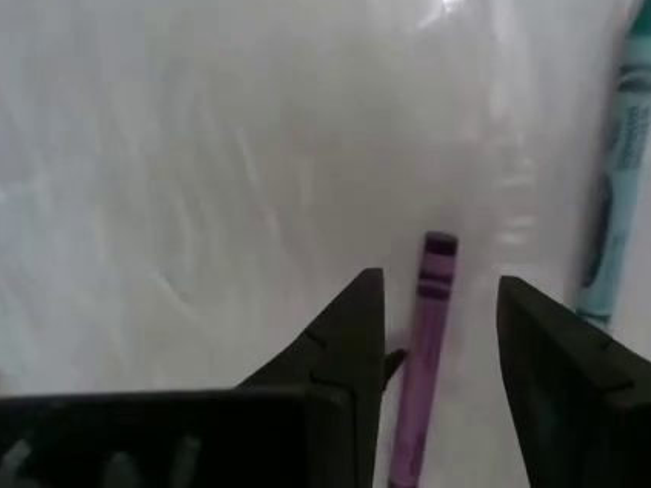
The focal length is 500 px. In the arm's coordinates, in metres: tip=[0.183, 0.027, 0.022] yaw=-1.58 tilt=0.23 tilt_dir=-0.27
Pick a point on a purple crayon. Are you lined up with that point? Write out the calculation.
Purple crayon: at (422, 340)
Spot straight below the gripper: (438, 281)
Error right in the image ~ -0.003 m
Error up in the image ~ -0.016 m
Image right, in the arm's axes = (cos(yaw), sin(yaw)) = (cos(-1.58), sin(-1.58)) = (-0.009, -1.000)
Image up, in the arm's axes = (-sin(yaw), cos(yaw)) = (1.000, -0.009)
Move = error right * image right + error up * image up = -0.003 * (-0.009, -1.000) + (-0.016) * (1.000, -0.009) = (-0.016, 0.003) m
New position = tip + move = (0.183, 0.027) + (-0.016, 0.003) = (0.167, 0.030) m
Length of the move = sqrt((-0.016)**2 + 0.003**2) = 0.016 m
Lined up (within 0.02 m)? 0.016 < 0.02, so yes
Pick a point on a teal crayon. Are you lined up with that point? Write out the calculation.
Teal crayon: at (620, 165)
Spot straight below the gripper: (438, 281)
Error right in the image ~ 0.045 m
Error up in the image ~ 0.028 m
Image right, in the arm's axes = (cos(yaw), sin(yaw)) = (cos(-1.58), sin(-1.58)) = (-0.009, -1.000)
Image up, in the arm's axes = (-sin(yaw), cos(yaw)) = (1.000, -0.009)
Move = error right * image right + error up * image up = 0.045 * (-0.009, -1.000) + 0.028 * (1.000, -0.009) = (0.028, -0.045) m
New position = tip + move = (0.183, 0.027) + (0.028, -0.045) = (0.211, -0.018) m
Length of the move = sqrt(0.028**2 + (-0.045)**2) = 0.053 m
Lined up (within 0.02 m)? 0.053 >= 0.02, so no
